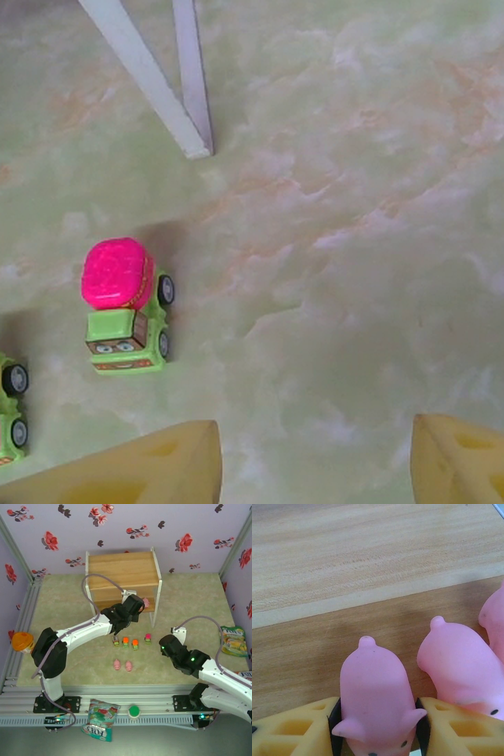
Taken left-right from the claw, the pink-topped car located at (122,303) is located 73 mm to the left.
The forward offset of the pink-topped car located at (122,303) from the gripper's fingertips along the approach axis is 108 mm.
